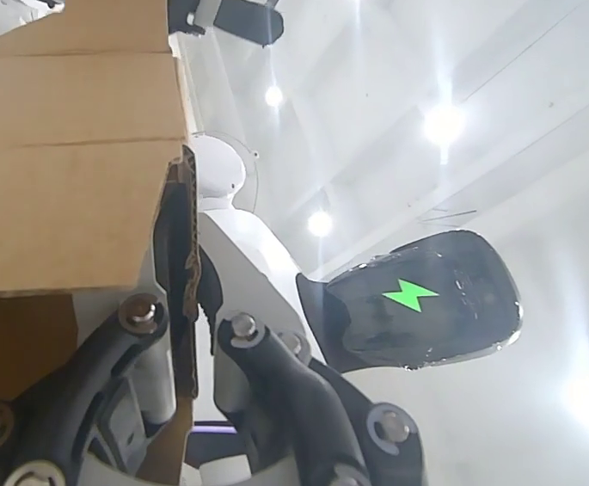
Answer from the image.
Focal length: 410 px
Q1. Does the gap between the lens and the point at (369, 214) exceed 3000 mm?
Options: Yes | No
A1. Yes

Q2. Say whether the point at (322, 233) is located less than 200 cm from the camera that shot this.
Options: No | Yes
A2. No

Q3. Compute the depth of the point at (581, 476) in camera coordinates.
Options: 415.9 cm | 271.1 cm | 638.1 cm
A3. 415.9 cm

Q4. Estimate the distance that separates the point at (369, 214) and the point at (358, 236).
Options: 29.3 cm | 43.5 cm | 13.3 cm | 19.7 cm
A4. 29.3 cm

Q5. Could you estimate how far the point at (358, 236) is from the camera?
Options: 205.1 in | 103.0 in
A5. 205.1 in

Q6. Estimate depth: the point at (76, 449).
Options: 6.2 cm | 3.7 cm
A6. 6.2 cm

